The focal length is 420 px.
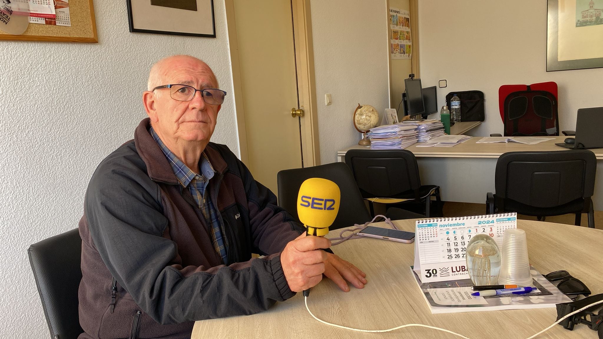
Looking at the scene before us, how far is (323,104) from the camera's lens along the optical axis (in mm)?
3461

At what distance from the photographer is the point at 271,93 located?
2.99 meters

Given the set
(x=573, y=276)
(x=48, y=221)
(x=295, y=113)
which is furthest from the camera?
(x=295, y=113)

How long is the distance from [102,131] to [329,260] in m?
1.21

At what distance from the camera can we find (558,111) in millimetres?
4973

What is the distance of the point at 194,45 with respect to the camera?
7.45 feet

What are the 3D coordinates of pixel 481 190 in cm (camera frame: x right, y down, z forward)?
(137, 16, 321)

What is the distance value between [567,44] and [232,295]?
5.52 m

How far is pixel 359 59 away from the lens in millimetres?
4023

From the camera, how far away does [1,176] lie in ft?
4.97

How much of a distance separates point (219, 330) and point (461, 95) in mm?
5365

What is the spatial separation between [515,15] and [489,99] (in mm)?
1062

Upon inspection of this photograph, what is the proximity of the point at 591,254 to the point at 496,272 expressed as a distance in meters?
0.43

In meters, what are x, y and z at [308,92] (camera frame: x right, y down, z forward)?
(0.05, -0.60, 3.25)

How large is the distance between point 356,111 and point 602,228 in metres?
2.42

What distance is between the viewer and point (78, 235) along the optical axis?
135 centimetres

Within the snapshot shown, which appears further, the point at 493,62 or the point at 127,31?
the point at 493,62

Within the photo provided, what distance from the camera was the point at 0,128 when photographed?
1512 mm

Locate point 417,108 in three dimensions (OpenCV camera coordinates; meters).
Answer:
(1.27, -0.67, 4.63)

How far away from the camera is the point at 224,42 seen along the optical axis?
2469 millimetres

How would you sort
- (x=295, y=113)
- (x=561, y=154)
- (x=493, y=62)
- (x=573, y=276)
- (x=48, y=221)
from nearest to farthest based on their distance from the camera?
(x=573, y=276) → (x=48, y=221) → (x=561, y=154) → (x=295, y=113) → (x=493, y=62)

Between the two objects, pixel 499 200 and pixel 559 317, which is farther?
pixel 499 200
